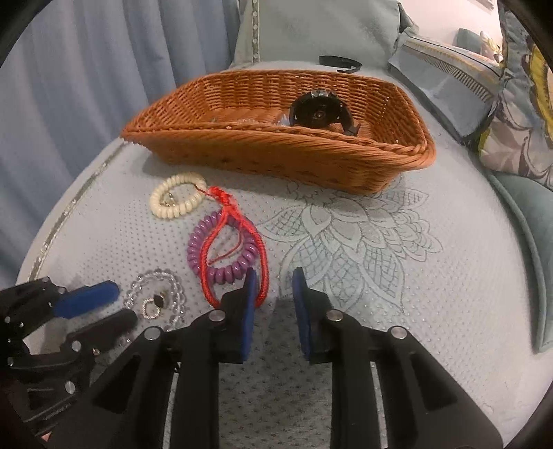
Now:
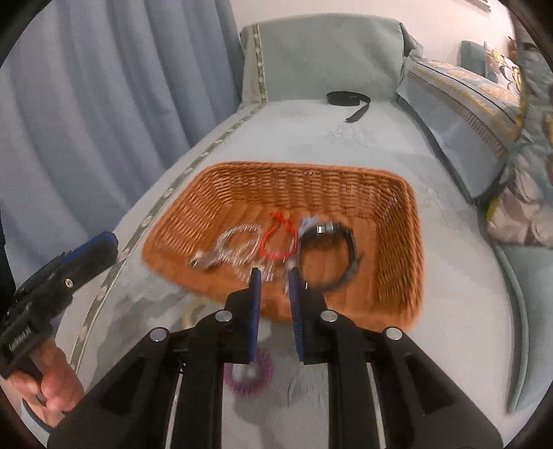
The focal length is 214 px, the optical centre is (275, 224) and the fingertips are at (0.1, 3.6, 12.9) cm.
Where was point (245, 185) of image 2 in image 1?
[236, 92]
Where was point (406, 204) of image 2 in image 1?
[402, 100]
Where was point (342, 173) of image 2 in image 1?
[333, 76]
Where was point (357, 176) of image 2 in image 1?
[348, 79]
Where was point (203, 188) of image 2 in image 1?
[193, 92]
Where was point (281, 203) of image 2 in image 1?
[271, 105]
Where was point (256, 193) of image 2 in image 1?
[247, 98]
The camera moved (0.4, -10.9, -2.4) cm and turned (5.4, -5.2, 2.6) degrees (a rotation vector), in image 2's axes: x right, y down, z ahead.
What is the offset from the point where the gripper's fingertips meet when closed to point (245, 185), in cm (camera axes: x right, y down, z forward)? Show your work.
In image 1: (236, 92)
Lens distortion: too large to triangulate
Depth by eye ≈ 31.7 cm
Right of the camera = (x - centre x) × depth / focal length = (245 - 275) × 31.7 / 214 = -4.4 cm
Down from the camera = (y - centre y) × depth / focal length = (185 - 224) × 31.7 / 214 = -5.8 cm
Offset = (right, down, depth) - fingertips = (-4.4, -5.8, 31.7) - (0.1, 3.6, 12.9) = (-4.5, -9.4, 18.8) cm
Would closing now pinch that exact spot? no
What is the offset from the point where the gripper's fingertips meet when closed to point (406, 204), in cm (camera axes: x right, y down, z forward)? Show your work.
In image 1: (402, 100)
Lens distortion: too large to triangulate
Depth by eye ≈ 19.3 cm
Right of the camera ≈ 13.8 cm
Down from the camera ≈ -2.1 cm
Offset = (right, down, depth) - fingertips = (13.8, -2.1, 19.3) - (0.1, 3.6, 12.9) = (13.7, -5.7, 6.4) cm
Would closing now pinch that exact spot? no
